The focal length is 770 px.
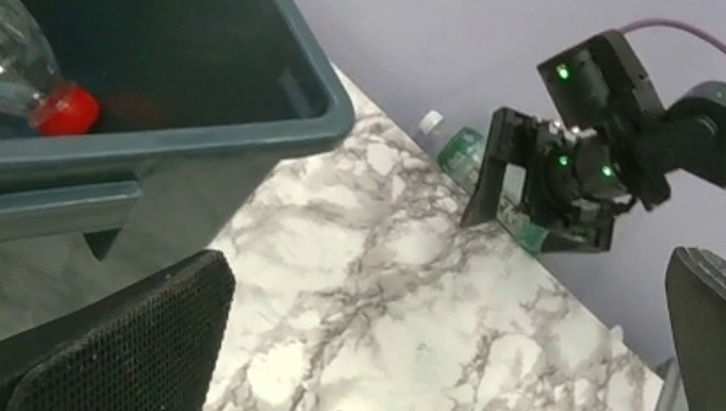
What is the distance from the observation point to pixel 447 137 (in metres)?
0.95

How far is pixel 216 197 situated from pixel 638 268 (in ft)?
2.37

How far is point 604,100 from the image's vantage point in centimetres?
56.3

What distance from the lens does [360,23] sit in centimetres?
98.6

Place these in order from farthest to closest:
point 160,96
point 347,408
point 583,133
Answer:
point 347,408 > point 583,133 > point 160,96

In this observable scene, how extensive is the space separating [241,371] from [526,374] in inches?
12.18

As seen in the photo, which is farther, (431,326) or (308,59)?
(431,326)

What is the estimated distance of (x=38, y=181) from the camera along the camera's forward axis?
0.23 meters

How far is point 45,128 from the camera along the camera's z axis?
1.428 feet

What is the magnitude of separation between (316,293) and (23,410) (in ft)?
2.08

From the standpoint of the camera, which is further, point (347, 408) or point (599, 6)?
point (599, 6)

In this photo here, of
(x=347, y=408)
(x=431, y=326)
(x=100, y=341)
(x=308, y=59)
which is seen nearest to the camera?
(x=100, y=341)

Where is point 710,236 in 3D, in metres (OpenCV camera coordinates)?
(0.410, 0.037, 0.857)

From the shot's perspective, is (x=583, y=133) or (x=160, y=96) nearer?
(x=160, y=96)

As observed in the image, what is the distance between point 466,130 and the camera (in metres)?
0.93

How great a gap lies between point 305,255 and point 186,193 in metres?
0.45

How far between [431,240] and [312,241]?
0.15m

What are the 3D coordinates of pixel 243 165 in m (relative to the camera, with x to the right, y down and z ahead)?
(-0.043, -0.015, 0.293)

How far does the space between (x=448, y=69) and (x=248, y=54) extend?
0.62 metres

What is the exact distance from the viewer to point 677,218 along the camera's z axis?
871 millimetres

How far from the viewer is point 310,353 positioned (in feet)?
2.22

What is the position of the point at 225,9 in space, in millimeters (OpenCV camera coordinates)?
(-62, -91, 365)

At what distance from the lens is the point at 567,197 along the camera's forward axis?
2.074 feet
